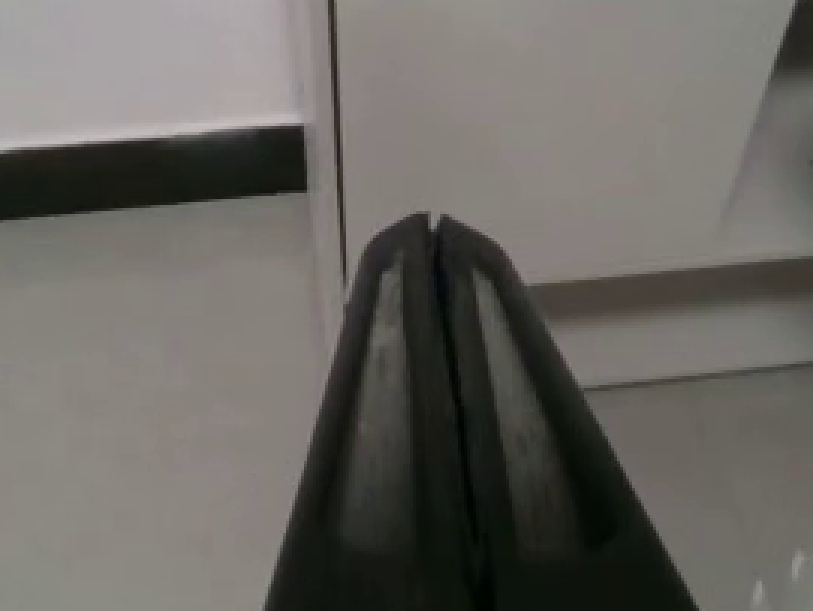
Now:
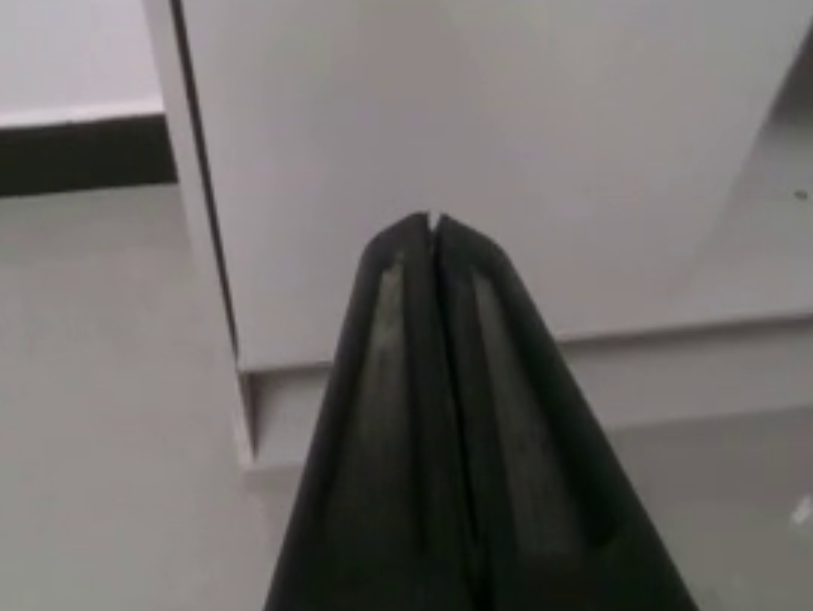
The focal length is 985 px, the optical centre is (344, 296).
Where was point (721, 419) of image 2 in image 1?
[761, 373]
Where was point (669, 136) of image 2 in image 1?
[707, 72]
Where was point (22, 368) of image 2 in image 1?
[144, 342]
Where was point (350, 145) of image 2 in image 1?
[459, 77]
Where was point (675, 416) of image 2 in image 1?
[721, 369]
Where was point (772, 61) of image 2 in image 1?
[784, 4]
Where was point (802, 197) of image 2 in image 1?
out of view
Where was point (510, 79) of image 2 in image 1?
[583, 18]
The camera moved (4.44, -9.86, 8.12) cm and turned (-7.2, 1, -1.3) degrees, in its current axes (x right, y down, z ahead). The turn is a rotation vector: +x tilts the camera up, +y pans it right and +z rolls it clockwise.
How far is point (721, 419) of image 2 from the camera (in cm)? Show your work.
Match in image 1: (761, 373)
Lens distortion: small
Corrected for the turn = (761, 373) rotated by (7.2, -1, 1.3) degrees = (739, 258)
Disparity in y = 258 - 419 = -161 px
Pixels from centre = 258 - 296 = -38 px
Depth = (focal length * move down - pixels from centre * move ahead) / disparity = (985 * (-9.86) - (-38) * 8.12) / (-161) = (-9712.1 - (-308.56)) / (-161) = -9403.54 / (-161) = 58.4 cm
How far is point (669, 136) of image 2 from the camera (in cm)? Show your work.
Match in image 1: (707, 72)
Lens distortion: small
Corrected for the turn = (707, 72) rotated by (7.2, -1, 1.3) degrees = (707, -52)
Disparity in y = -52 - 136 = -188 px
Pixels from centre = -52 - 296 = -348 px
Depth = (focal length * move down - pixels from centre * move ahead) / disparity = (985 * (-9.86) - (-348) * 8.12) / (-188) = (-9712.1 - (-2825.76)) / (-188) = -6886.34 / (-188) = 36.6 cm
